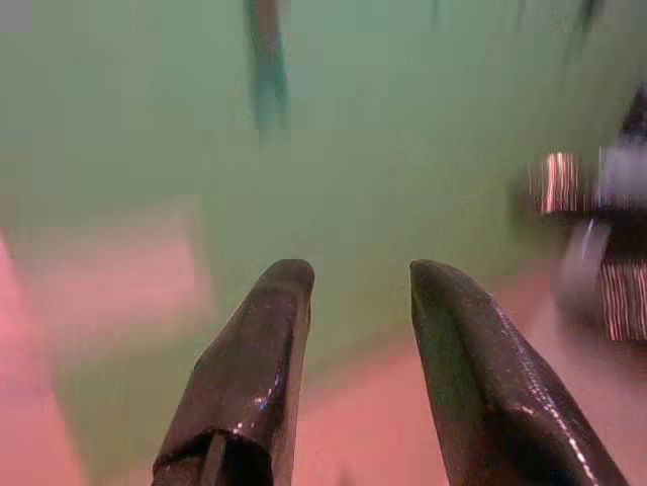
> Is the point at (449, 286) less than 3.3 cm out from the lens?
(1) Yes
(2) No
2
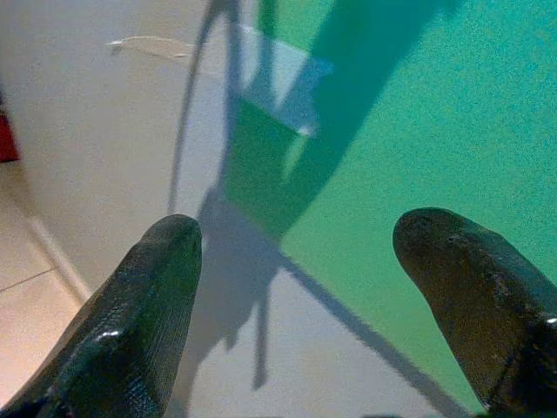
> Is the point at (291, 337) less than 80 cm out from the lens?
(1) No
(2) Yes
2
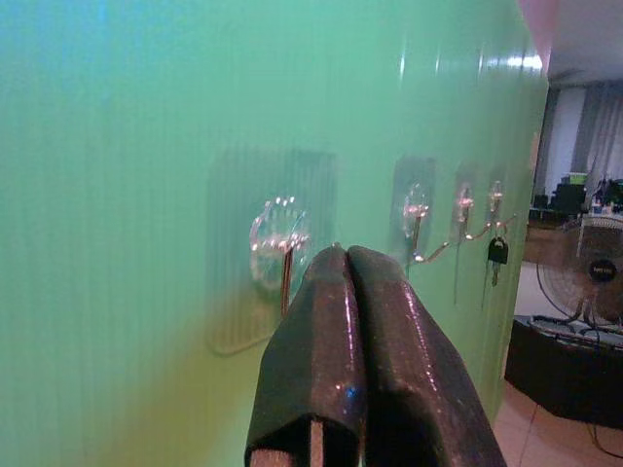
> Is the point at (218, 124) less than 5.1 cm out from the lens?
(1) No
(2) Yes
1
